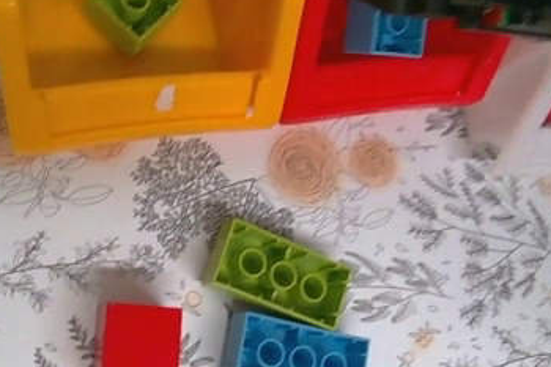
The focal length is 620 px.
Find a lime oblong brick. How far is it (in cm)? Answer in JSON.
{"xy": [277, 274], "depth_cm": 28.8}
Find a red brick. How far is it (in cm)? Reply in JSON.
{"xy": [140, 356], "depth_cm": 24.7}
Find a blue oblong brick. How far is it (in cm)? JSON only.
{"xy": [295, 356], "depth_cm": 28.3}
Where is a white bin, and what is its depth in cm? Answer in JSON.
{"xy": [539, 120], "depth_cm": 29.9}
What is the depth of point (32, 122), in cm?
24.1
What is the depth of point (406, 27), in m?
0.282
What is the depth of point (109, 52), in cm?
29.3
